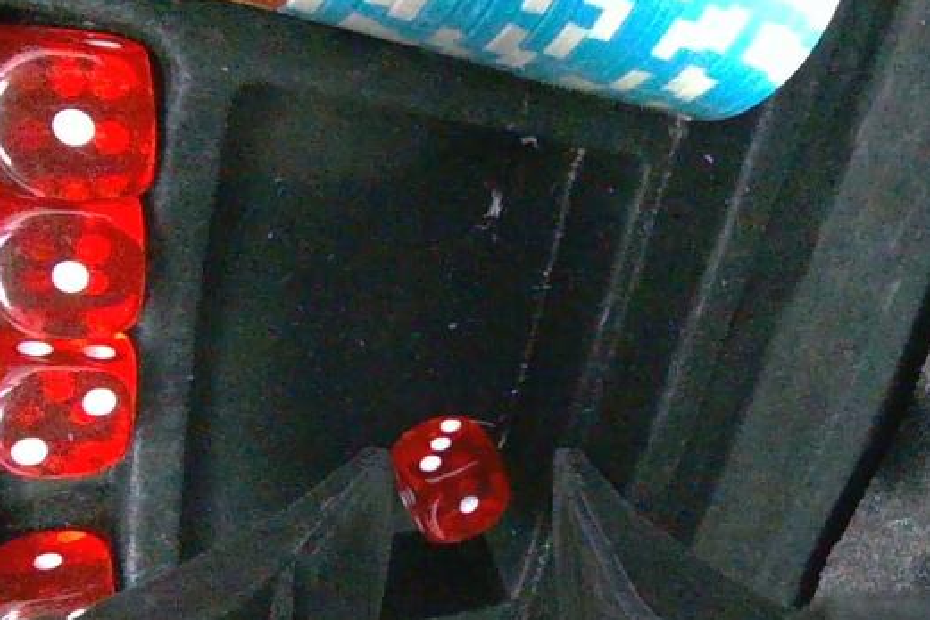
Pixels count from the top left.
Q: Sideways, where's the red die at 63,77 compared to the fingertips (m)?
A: 0.042 meters left
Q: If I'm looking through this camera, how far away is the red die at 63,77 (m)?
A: 0.085 meters
